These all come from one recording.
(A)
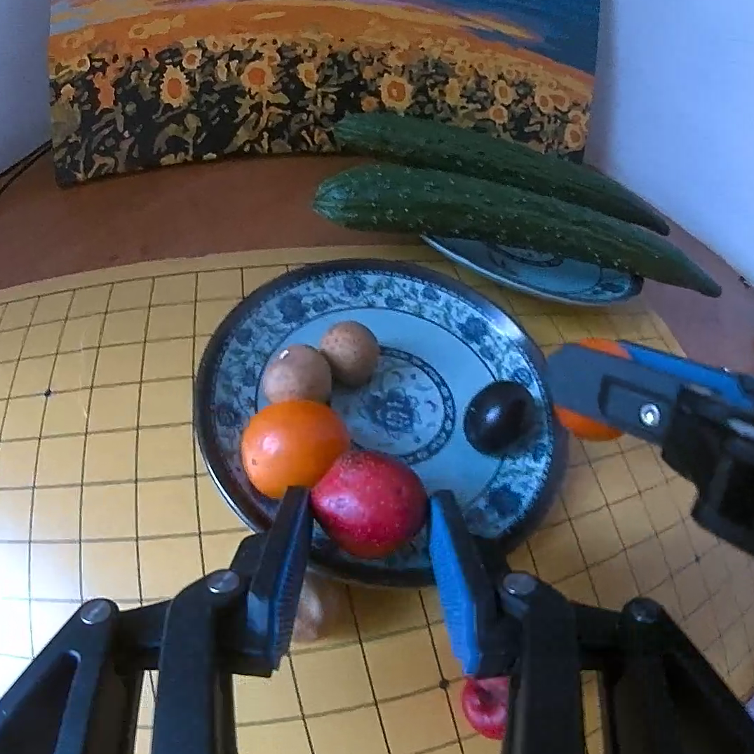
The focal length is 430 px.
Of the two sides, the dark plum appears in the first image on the right.
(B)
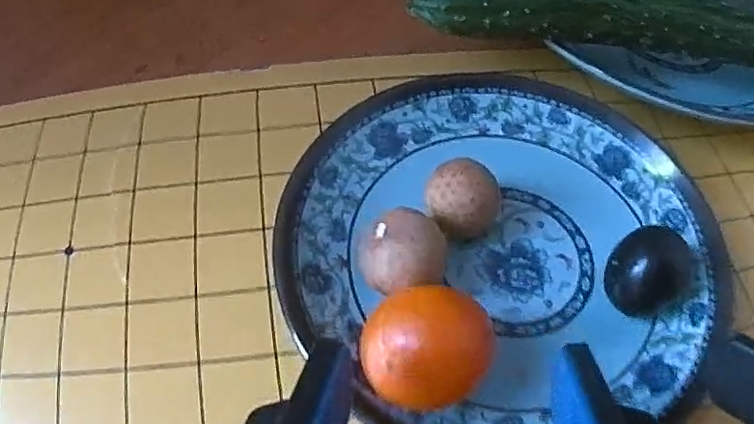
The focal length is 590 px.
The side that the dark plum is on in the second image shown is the right.
